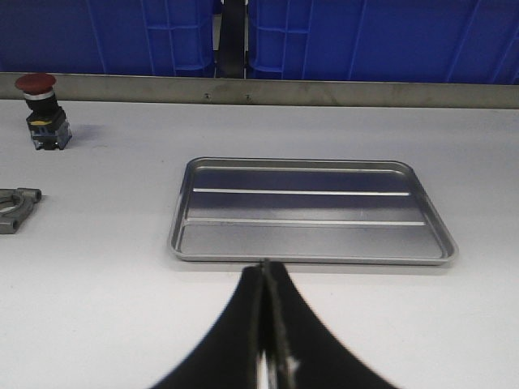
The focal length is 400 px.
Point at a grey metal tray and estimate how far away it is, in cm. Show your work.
Position in the image: (300, 211)
Opposite edges: (177, 209), (437, 213)
Apparent size = sqrt((437 - 177)**2 + (213 - 209)**2) = 260 px
Actual size ~ 23.8 cm
Distance = focal length * actual size / apparent size = 400 * 23.8 / 260 = 36.6 cm
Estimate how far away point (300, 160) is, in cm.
43.3
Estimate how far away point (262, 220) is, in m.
0.361
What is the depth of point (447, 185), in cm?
41.9
